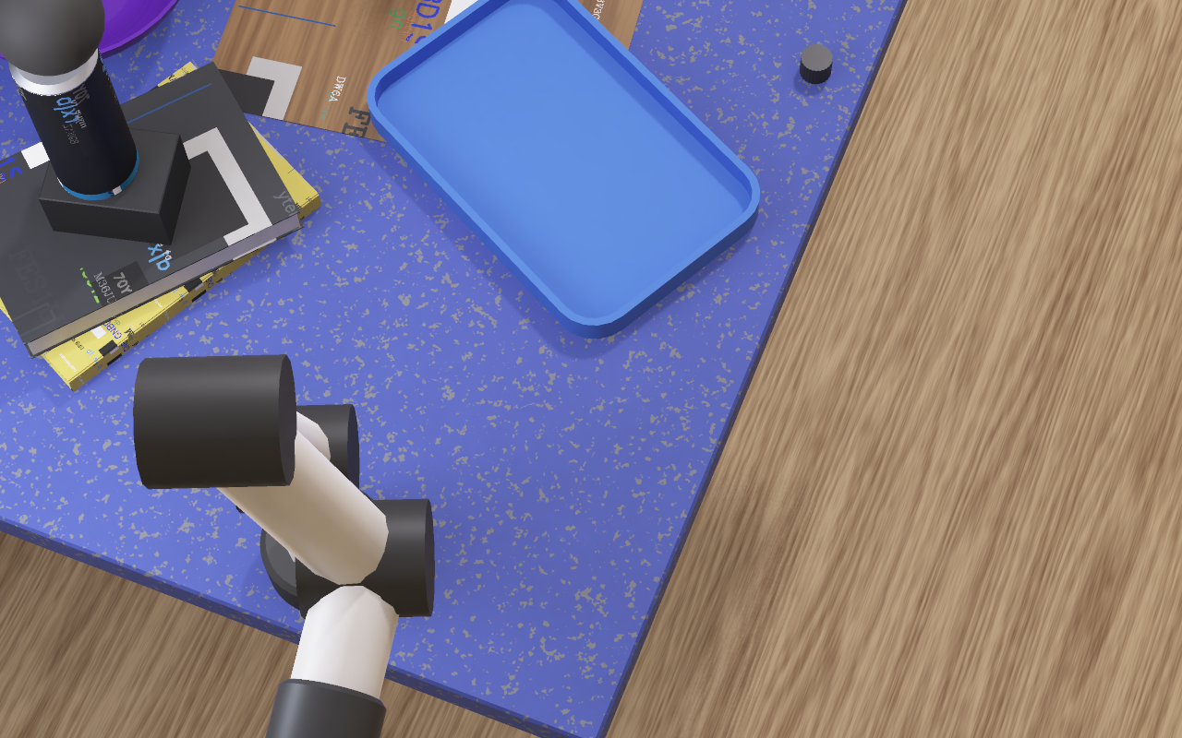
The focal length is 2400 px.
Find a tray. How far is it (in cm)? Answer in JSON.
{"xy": [564, 158], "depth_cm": 162.1}
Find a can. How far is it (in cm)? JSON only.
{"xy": [81, 128], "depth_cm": 144.7}
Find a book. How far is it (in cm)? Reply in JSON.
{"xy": [133, 274], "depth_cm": 155.3}
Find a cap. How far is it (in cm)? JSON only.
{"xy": [815, 64], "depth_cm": 163.3}
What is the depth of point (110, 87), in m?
1.452
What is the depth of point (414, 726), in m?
2.286
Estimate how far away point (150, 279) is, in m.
1.551
